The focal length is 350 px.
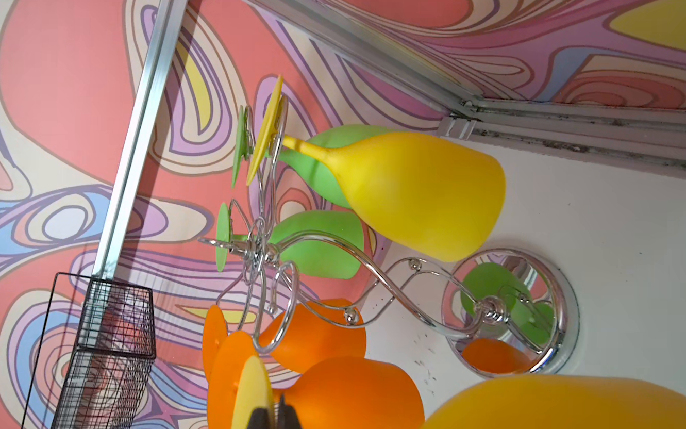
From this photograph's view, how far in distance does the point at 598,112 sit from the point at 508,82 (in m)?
0.102

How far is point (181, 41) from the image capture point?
43.8 centimetres

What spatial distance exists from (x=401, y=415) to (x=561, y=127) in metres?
0.398

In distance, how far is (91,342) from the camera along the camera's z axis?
45.4 cm

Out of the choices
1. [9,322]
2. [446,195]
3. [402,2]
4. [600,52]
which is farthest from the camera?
[9,322]

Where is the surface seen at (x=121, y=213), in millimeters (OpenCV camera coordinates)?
(-309, -2, 430)

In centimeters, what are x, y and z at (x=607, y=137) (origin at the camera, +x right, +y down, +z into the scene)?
(28.0, -7.7, 45.8)

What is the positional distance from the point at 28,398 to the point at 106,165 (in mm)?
411

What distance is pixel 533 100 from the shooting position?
56.6 centimetres

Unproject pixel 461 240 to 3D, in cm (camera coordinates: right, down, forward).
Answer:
(7.9, 1.8, 26.8)

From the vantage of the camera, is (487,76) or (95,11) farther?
(487,76)

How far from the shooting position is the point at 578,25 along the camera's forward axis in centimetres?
32.8

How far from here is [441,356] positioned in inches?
19.92

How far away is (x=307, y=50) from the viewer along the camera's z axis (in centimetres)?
52.1

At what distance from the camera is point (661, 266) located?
36.8cm

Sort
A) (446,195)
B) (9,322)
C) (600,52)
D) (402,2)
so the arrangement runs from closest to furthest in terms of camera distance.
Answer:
(446,195)
(600,52)
(402,2)
(9,322)

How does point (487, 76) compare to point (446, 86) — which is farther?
point (446, 86)

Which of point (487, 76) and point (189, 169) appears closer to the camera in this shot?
point (189, 169)

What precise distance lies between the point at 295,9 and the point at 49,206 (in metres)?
0.429

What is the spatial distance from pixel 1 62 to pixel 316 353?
1.641 feet

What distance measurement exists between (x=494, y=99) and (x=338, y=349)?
458 millimetres

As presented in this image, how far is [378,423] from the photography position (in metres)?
0.279

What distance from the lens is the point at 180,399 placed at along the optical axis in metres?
0.605
